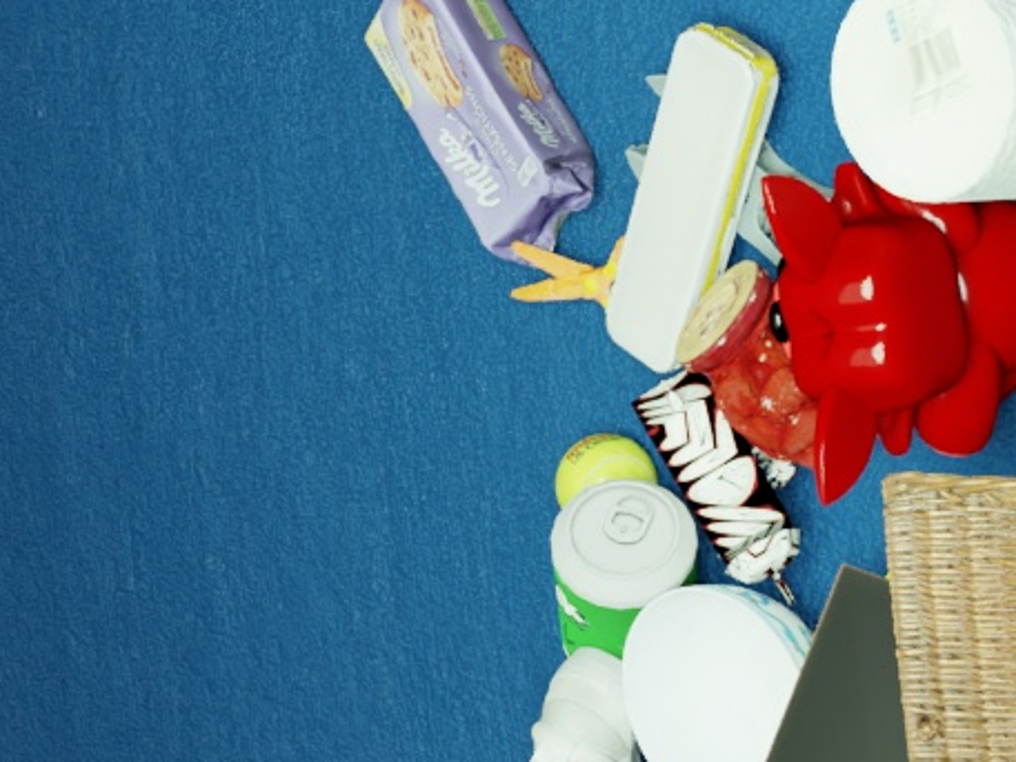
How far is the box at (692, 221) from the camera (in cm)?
119.0
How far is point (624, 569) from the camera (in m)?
1.22
